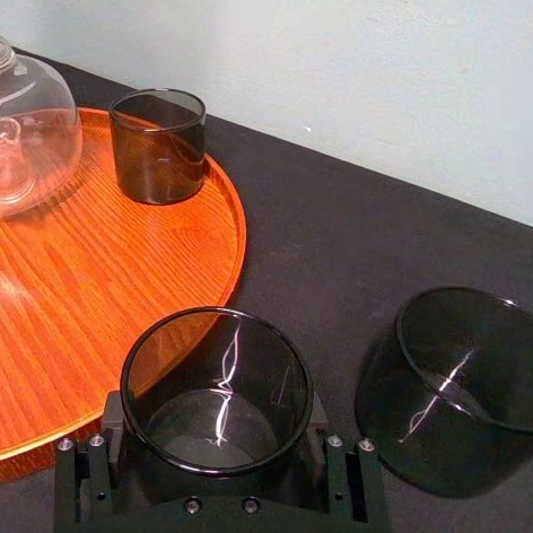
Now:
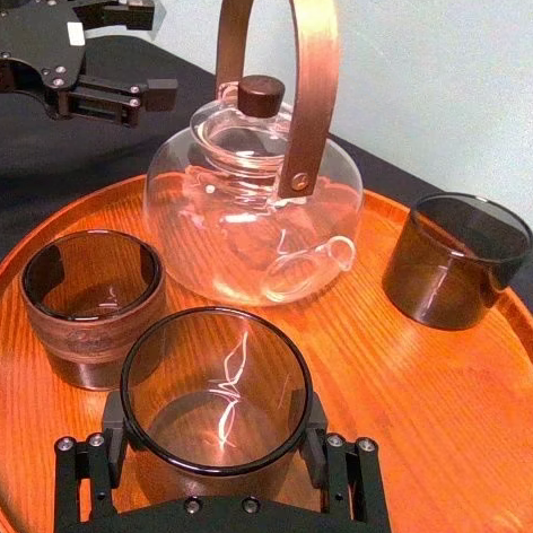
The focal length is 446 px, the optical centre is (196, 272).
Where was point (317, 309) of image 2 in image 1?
[57, 212]
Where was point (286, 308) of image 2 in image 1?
[26, 216]
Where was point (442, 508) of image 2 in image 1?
[138, 325]
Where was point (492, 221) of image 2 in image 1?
[186, 108]
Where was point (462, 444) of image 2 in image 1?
[164, 280]
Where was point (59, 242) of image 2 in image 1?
out of view
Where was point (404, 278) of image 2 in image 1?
[124, 168]
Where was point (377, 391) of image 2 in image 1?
[101, 259]
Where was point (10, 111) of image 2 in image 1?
out of view
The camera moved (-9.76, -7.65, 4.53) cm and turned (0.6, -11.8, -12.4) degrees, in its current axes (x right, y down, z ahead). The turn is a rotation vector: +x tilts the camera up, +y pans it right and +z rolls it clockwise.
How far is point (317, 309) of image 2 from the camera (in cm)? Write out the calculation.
Match in image 1: (57, 212)
Lens distortion: small
Corrected for the turn = (57, 212) rotated by (-0.6, 11.8, 12.4) degrees = (167, 201)
Shift in x = 167 - 317 = -150 px
Pixels from centre = 167 - 196 = -29 px
Depth = (focal length * move right - pixels from centre * move ahead) / shift = (446 * (-9.76) - (-29) * 4.53) / (-150) = (-4352.96 - (-131.37)) / (-150) = -4221.59 / (-150) = 28.1 cm
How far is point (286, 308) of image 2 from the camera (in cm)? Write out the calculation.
Match in image 1: (26, 216)
Lens distortion: small
Corrected for the turn = (26, 216) rotated by (-0.6, 11.8, 12.4) degrees = (139, 200)
Shift in x = 139 - 286 = -147 px
Pixels from centre = 139 - 196 = -57 px
Depth = (focal length * move right - pixels from centre * move ahead) / shift = (446 * (-9.76) - (-57) * 4.53) / (-147) = (-4352.96 - (-258.21)) / (-147) = -4094.75 / (-147) = 27.9 cm
